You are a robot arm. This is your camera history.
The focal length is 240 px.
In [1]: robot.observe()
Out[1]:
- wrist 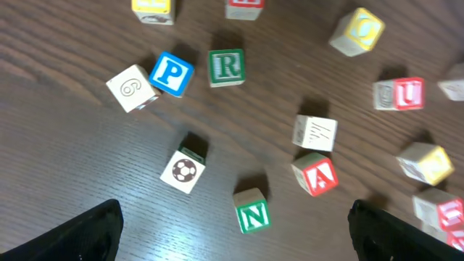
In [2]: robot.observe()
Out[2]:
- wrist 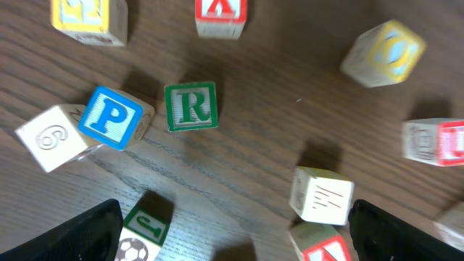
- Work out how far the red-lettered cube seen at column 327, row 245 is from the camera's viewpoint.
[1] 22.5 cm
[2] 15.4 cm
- 2
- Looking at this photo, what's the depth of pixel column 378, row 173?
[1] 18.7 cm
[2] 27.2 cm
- 1
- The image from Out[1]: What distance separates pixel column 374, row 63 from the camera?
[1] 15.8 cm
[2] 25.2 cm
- 2
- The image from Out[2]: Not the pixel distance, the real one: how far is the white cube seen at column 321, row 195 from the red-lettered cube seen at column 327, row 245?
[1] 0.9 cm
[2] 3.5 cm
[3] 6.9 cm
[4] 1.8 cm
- 2
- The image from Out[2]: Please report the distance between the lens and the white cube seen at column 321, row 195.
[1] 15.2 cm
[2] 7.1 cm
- 1
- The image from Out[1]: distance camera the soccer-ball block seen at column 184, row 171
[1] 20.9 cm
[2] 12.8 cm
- 1
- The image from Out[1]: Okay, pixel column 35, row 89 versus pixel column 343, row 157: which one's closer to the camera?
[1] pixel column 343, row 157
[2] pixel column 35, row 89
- 2
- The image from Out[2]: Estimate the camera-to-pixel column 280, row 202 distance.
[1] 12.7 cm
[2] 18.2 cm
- 2
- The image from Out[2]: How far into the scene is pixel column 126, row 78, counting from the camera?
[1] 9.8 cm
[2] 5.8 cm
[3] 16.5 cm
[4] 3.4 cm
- 3
